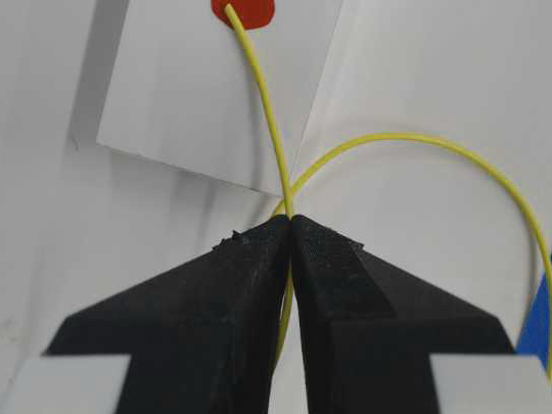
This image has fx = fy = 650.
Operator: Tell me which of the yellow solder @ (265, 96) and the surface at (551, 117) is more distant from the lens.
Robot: Farther: the surface at (551, 117)
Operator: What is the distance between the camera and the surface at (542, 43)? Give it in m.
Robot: 0.201 meters, roughly.
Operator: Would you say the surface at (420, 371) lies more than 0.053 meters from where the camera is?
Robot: Yes
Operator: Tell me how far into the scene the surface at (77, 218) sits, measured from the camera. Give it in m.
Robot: The depth is 0.201 meters.
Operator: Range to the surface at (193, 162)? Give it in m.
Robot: It's 0.183 meters away.
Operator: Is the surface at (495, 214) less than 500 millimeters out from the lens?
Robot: Yes
